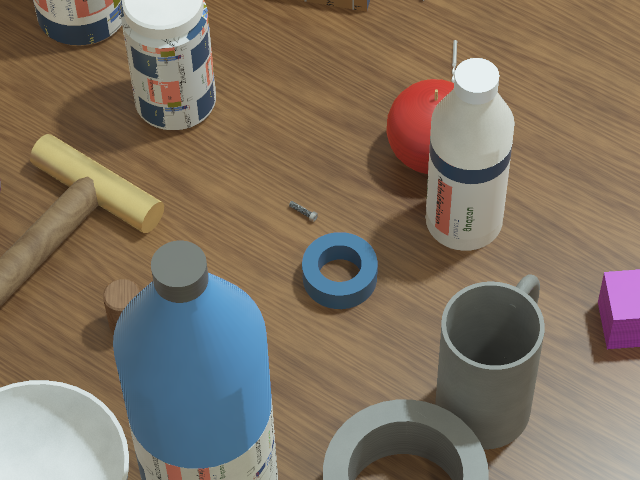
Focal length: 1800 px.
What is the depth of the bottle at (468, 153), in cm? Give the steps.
Real size ≈ 5.7 cm
Endpoints: (429, 151), (510, 157)
Size in the image = √((510 − 429)² + (157 − 151)²) = 81 px
Distance = focal length × real size / size in the image = 1800 × 5.7 / 81 = 126.7 cm
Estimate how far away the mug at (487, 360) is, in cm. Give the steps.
Real size ≈ 6.5 cm
Endpoints: (439, 357), (538, 364)
Size in the image = √((538 − 439)² + (364 − 357)²) = 99 px
Distance = focal length × real size / size in the image = 1800 × 6.5 / 99 = 118.2 cm
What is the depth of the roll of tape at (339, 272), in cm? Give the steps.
Real size ≈ 5.8 cm
Endpoints: (339, 232), (339, 308)
Size in the image = 308 − 232 = 76 px
Distance = focal length × real size / size in the image = 1800 × 5.8 / 76 = 137.4 cm
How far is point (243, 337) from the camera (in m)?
1.007
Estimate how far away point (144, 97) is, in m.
1.375
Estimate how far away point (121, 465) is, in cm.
121.4
